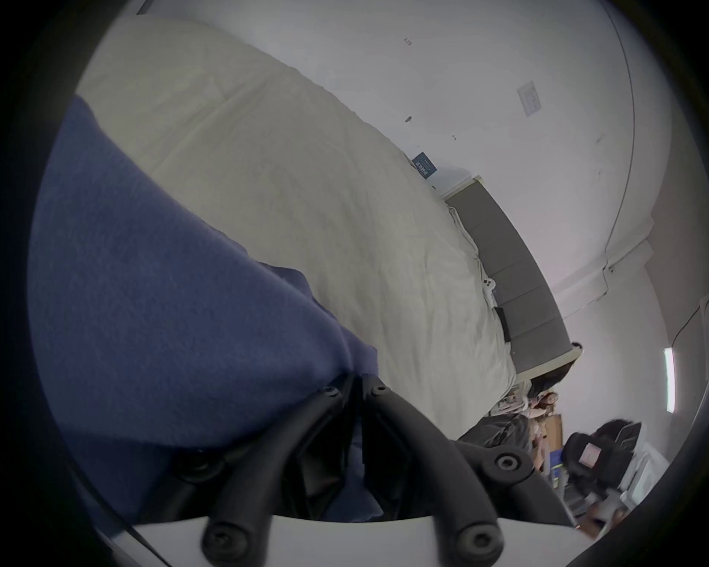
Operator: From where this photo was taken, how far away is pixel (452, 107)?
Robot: It's roughly 815 mm from the lens.
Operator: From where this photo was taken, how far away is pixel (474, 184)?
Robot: It's roughly 1152 mm from the lens.
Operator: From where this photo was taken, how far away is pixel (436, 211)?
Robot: It's roughly 733 mm from the lens.
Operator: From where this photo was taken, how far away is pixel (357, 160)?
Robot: It's roughly 339 mm from the lens.
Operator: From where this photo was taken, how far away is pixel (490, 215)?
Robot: It's roughly 1013 mm from the lens.
